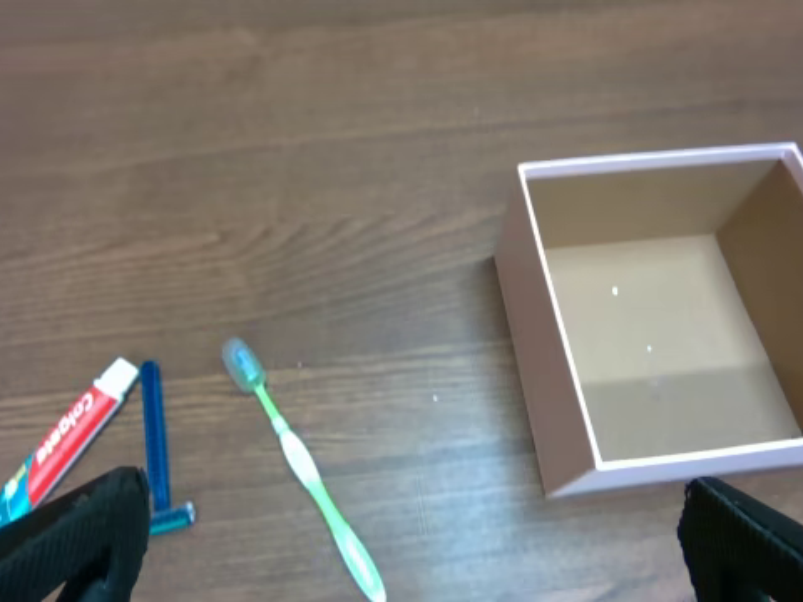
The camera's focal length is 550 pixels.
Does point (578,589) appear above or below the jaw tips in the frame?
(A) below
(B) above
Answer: (A)
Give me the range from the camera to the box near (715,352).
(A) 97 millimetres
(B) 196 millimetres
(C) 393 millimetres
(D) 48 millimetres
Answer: (C)
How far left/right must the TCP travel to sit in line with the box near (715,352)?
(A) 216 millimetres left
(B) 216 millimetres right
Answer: (B)
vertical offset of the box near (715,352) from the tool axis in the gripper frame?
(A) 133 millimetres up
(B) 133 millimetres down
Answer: (B)
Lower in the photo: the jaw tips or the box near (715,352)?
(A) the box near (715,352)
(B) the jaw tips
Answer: (B)
